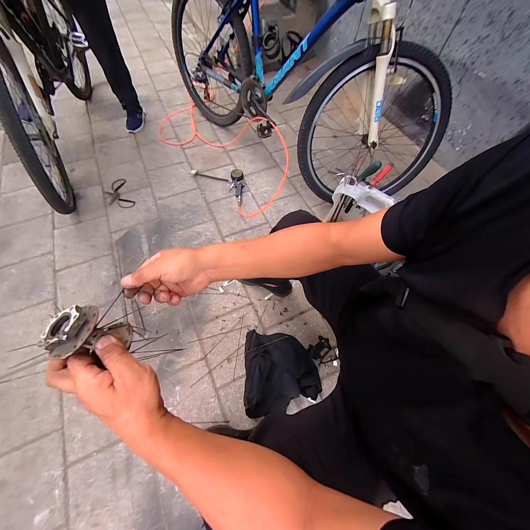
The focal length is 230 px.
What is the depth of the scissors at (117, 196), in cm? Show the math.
Opposite edges: (116, 179), (129, 208)
Physical span across the view ≈ 17.3 cm
Span in the image = √((129 − 116)² + (208 − 179)²) = 32 px
Distance = focal length × physical span / span in the image = 230 × 17.3 / 32 = 124.3 cm
